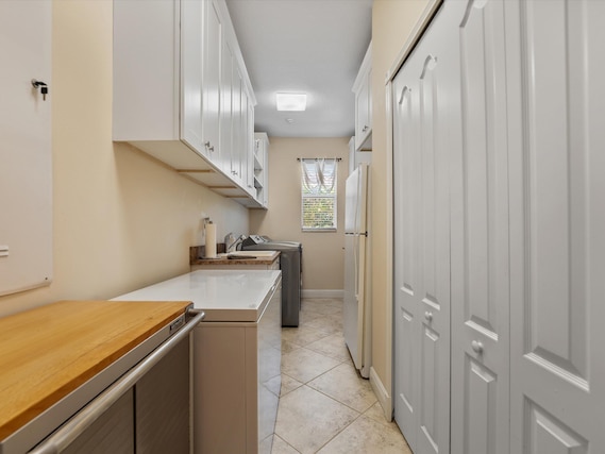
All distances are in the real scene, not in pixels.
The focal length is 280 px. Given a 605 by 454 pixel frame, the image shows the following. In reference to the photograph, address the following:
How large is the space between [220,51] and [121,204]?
3.80 ft

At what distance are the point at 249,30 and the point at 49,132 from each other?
206 centimetres

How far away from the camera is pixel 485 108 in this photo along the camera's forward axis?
36.2 inches

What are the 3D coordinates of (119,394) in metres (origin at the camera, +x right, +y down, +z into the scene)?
(-0.33, 0.30, 0.50)

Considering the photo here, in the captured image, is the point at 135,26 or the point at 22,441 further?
the point at 135,26

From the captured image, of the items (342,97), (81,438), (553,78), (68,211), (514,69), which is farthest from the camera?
(342,97)

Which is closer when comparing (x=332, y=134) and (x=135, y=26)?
(x=135, y=26)

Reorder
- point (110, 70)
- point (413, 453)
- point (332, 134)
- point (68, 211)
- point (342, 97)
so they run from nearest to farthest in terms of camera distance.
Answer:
point (68, 211)
point (110, 70)
point (413, 453)
point (342, 97)
point (332, 134)

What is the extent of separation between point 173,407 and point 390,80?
197 centimetres

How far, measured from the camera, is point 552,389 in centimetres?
68

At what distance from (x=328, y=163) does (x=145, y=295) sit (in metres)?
4.23

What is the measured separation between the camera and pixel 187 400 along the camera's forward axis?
1019 mm

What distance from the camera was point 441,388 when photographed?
3.93 feet

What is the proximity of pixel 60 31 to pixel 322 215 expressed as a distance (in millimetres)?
4287

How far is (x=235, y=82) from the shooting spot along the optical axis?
7.30 feet

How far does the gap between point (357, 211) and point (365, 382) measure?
133 cm

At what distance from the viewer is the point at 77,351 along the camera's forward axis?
545 mm

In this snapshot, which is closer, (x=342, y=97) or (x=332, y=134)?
(x=342, y=97)

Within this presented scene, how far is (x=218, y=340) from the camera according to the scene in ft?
3.40

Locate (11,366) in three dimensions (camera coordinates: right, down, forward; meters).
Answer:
(-0.51, 0.24, 0.48)

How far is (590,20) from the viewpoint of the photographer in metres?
0.58

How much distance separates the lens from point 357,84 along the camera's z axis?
2.79m

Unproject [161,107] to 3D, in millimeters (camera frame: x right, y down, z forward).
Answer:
(-622, -523, 1230)
